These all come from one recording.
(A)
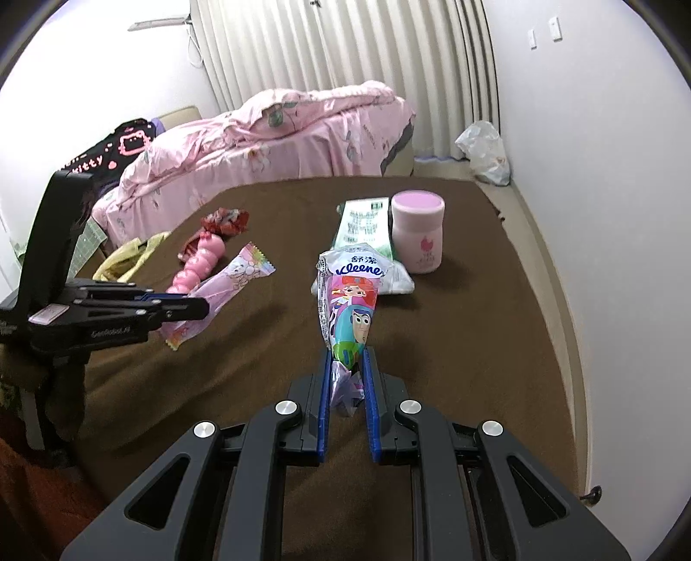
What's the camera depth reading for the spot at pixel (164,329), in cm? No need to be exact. 17 cm
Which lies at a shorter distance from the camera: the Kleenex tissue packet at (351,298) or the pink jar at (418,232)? the Kleenex tissue packet
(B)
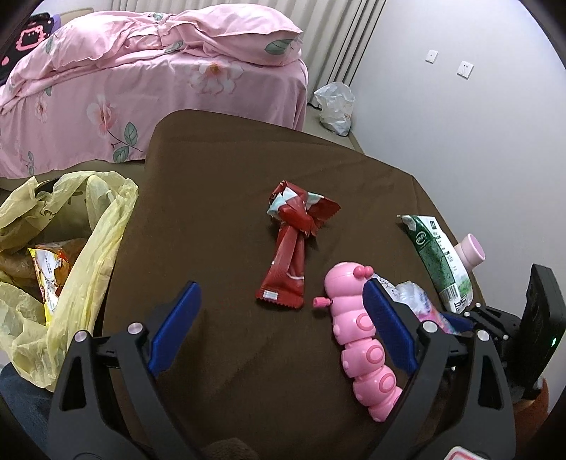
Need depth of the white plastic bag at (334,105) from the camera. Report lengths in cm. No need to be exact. 147 cm
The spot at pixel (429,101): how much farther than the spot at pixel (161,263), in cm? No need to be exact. 66 cm
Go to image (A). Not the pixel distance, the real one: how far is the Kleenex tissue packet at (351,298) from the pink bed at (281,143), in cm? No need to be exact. 57 cm
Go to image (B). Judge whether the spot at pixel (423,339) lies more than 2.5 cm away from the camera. yes
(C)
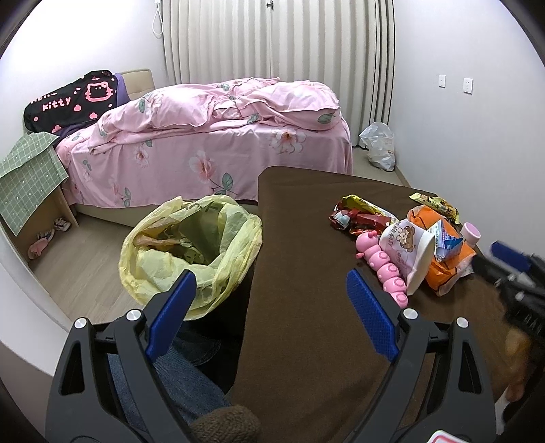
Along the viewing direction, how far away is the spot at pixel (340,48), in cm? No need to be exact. 156 cm
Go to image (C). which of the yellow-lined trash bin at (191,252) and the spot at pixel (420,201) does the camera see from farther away the spot at pixel (420,201)
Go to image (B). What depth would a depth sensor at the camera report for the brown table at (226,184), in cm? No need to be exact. 21 cm
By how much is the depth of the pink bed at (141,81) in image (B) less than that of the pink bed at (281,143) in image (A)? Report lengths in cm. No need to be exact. 24 cm
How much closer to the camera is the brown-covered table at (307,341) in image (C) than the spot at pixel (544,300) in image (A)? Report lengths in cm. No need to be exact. 54 cm
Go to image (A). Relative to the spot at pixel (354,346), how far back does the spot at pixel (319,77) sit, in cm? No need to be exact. 167 cm
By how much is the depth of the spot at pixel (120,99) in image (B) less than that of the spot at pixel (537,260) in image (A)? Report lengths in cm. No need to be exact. 55 cm
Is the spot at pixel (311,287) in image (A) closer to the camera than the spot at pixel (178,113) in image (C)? yes
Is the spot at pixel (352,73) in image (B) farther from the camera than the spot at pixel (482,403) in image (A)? yes
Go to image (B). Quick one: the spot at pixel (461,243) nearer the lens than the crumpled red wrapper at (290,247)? no
